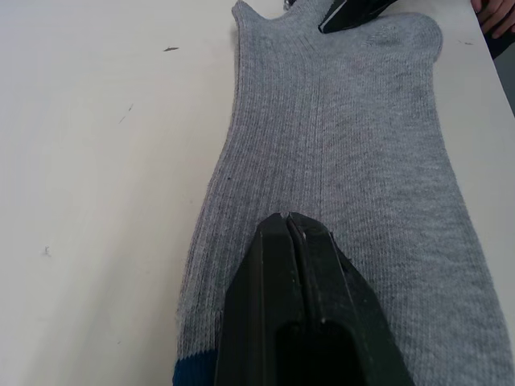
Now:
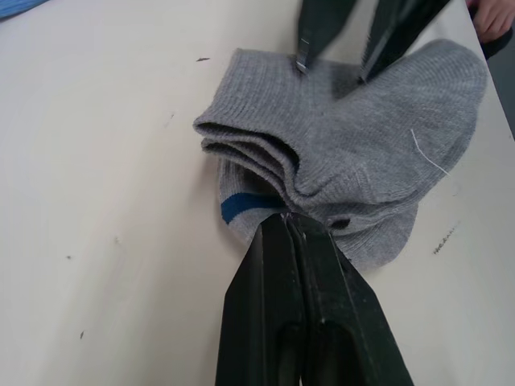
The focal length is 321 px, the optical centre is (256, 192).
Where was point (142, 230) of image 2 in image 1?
[73, 232]
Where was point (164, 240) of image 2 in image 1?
[98, 243]
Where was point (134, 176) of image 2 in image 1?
[74, 170]
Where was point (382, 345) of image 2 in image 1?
on the gripper
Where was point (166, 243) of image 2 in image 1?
[100, 247]
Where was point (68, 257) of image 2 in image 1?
out of view
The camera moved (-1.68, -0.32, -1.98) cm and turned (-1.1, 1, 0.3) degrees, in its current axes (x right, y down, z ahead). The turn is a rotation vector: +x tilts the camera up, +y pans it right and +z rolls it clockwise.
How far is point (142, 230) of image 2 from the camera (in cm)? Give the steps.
In image 1: (73, 232)
Lens distortion: small
With the camera's turn undone = (73, 232) rotated by (1.1, -1, -0.3) degrees = (66, 227)
Disparity in x = 66 - 142 = -76 px
Pixels from centre = 66 - 256 = -190 px
Depth = (focal length * move right - pixels from centre * move ahead) / disparity = (321 * (-1.68) - (-190) * (-1.98)) / (-76) = (-539.28 - 376.2) / (-76) = -915.48 / (-76) = 12.0 cm
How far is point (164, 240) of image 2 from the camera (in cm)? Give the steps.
In image 1: (98, 243)
Lens distortion: small
With the camera's turn undone = (98, 243) rotated by (1.1, -1, -0.3) degrees = (92, 238)
Disparity in x = 92 - 164 = -72 px
Pixels from centre = 92 - 256 = -164 px
Depth = (focal length * move right - pixels from centre * move ahead) / disparity = (321 * (-1.68) - (-164) * (-1.98)) / (-72) = (-539.28 - 324.72) / (-72) = -864 / (-72) = 12.0 cm
